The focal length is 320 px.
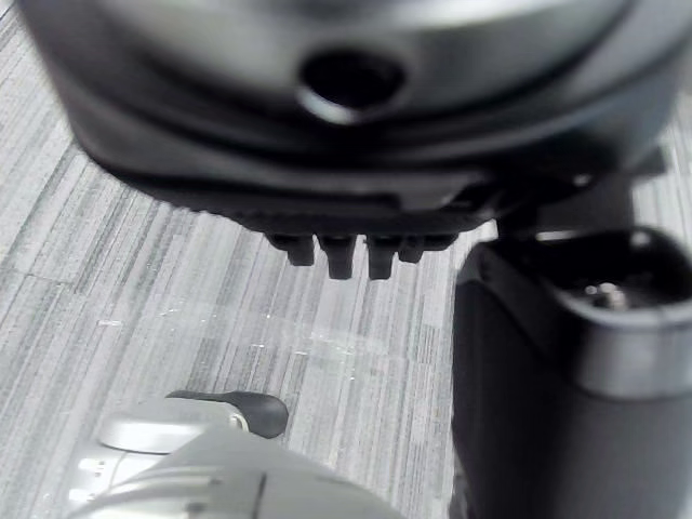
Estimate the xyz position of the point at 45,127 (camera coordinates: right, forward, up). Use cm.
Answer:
(-55.7, 56.4, 27.3)

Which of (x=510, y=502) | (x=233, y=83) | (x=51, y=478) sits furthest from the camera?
(x=51, y=478)

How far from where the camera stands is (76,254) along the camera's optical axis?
1.773 feet

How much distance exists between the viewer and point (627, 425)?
52 millimetres

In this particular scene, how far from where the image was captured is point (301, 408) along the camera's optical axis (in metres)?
0.568

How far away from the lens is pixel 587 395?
3.9cm

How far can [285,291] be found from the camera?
2.009ft

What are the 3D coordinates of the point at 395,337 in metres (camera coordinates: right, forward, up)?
(0.071, 0.649, -0.117)

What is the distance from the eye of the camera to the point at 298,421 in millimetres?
560

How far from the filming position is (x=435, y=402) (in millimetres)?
648

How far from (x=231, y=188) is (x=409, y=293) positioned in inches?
25.34

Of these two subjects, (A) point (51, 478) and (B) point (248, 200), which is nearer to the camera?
(B) point (248, 200)

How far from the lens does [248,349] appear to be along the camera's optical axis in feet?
1.894

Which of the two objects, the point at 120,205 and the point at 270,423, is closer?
the point at 270,423

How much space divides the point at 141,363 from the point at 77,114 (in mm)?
608

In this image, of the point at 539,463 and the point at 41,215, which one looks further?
the point at 41,215

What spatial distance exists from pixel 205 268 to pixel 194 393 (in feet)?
0.693

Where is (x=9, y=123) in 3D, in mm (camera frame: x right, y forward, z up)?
(-615, 548, 275)

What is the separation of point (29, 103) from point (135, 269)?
36.5 centimetres

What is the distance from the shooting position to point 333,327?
0.616 metres

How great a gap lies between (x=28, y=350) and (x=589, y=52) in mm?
728

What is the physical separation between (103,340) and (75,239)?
17.8 centimetres

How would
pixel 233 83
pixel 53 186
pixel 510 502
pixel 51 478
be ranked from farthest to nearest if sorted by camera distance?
pixel 53 186 → pixel 51 478 → pixel 510 502 → pixel 233 83
